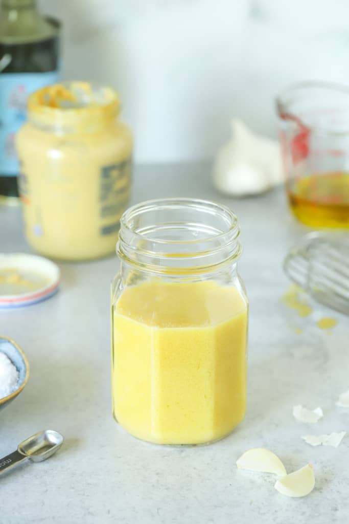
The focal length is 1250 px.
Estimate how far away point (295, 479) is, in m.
0.701
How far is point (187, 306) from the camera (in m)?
0.723
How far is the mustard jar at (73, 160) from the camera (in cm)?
94.7
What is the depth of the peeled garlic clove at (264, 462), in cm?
71.7
